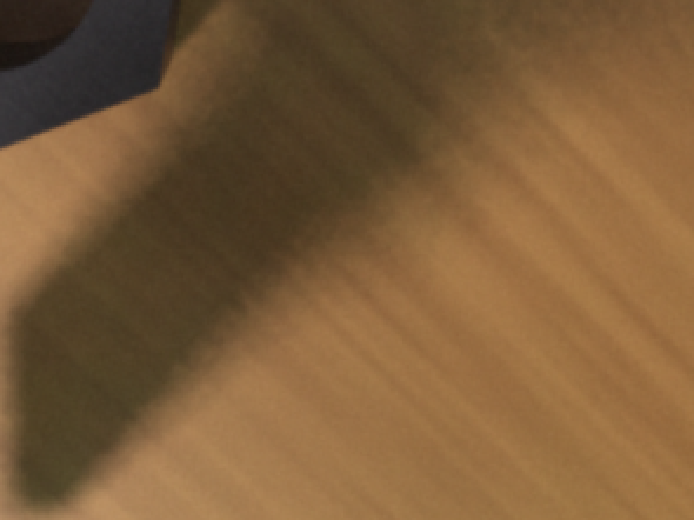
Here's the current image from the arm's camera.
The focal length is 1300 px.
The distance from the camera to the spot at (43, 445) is 5.2 inches.
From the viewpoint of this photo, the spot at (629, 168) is 5.0 inches away.
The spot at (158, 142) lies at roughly 4.8 inches from the camera.
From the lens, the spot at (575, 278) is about 5.1 inches away.
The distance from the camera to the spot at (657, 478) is 5.4 inches.
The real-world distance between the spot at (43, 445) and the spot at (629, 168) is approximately 2.5 inches.
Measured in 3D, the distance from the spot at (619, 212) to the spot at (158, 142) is 1.7 inches.
